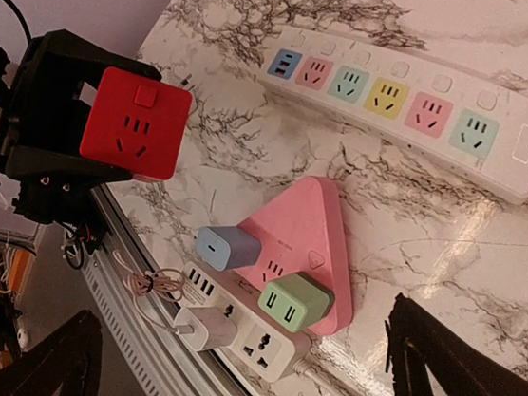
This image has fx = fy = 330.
Operator: To carry something from the white plug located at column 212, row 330 over to the pink triangular socket block located at column 298, row 229, which direction in the camera image does the arm travel, right or left?
Robot: right
Operator: In the camera's view, should the gripper head right or left to get from the pink triangular socket block located at column 298, row 229 to the white plug?
Robot: left
Operator: Discarding the one that sits lower in the picture, which of the white plug or the pink triangular socket block located at column 298, row 229 is kept?
Robot: the pink triangular socket block
